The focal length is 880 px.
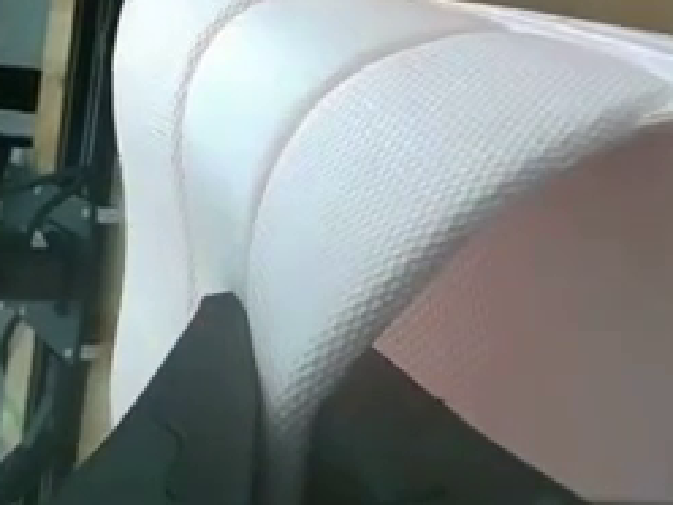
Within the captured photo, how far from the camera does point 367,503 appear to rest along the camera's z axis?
6.8 centimetres

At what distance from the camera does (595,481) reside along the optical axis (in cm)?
14.5

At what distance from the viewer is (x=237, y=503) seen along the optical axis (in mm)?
62

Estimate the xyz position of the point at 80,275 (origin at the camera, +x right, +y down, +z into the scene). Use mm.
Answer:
(-198, 18, 665)

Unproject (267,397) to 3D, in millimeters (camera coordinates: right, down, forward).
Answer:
(-7, 14, 87)

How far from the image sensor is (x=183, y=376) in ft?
0.266

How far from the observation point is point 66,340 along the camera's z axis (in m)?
0.675

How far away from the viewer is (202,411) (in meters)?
0.074

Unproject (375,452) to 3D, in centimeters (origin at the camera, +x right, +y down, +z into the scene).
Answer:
(0.3, 1.5, 7.0)

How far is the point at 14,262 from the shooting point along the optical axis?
653 millimetres

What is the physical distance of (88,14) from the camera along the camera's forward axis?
2.224 ft

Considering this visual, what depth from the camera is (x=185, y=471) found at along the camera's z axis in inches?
2.54
